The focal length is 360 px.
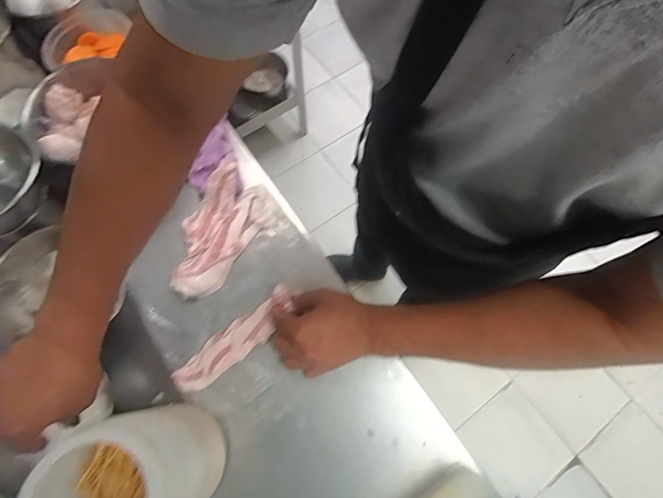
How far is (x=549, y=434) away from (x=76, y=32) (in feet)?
5.422

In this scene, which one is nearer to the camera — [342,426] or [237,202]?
[342,426]

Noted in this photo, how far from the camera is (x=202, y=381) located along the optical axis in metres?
0.481

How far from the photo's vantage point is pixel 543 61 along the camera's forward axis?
17.5 cm

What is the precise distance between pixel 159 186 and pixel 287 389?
1.008ft

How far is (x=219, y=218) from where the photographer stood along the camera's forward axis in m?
0.555

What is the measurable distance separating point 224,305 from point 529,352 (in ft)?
1.284

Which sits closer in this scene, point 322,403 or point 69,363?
point 69,363

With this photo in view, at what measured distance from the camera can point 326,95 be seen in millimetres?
1441

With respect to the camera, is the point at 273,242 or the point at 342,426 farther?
the point at 273,242

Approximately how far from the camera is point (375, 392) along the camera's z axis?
1.595 feet

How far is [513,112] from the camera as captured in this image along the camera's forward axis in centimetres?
20.8

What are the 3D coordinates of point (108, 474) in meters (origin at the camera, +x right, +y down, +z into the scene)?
(-0.231, 0.233, 0.369)

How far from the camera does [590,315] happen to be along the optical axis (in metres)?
0.296

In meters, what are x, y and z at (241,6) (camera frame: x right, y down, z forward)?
(-0.057, -0.155, 0.227)

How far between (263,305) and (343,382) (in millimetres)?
156

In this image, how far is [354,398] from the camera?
1.594 feet

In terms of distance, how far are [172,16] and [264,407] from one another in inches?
17.30

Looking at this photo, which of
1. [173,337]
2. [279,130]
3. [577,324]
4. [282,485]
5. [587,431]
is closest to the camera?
[577,324]

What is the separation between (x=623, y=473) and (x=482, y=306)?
1484mm

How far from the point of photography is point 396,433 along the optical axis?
0.466 m

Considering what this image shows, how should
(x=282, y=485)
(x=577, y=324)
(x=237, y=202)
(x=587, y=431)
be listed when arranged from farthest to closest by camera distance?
(x=587, y=431)
(x=237, y=202)
(x=282, y=485)
(x=577, y=324)

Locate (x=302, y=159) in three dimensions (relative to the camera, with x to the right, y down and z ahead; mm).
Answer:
(-124, -388, 1532)
